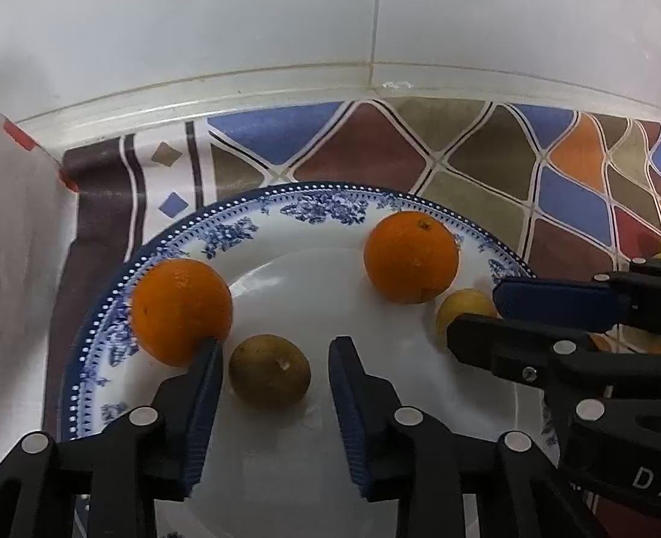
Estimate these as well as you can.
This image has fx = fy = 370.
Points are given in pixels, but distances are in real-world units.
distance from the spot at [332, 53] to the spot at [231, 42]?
6.3 centimetres

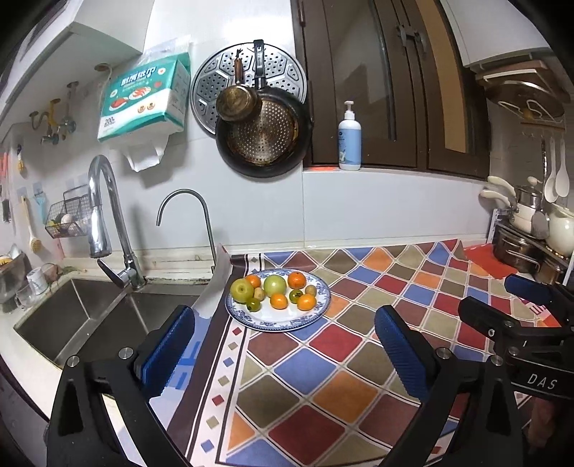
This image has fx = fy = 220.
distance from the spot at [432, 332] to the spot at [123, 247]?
75.3 centimetres

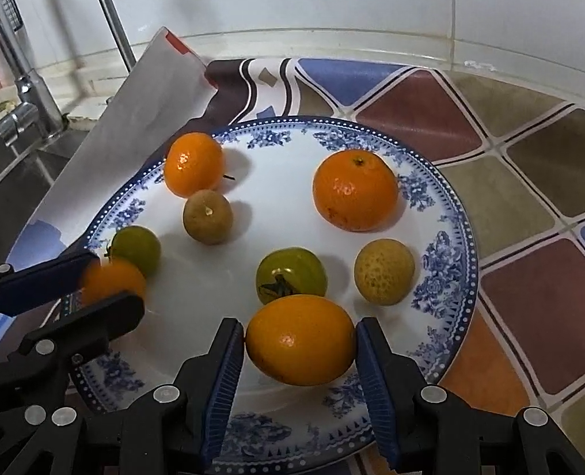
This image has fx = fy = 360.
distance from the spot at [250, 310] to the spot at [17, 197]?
37.3 centimetres

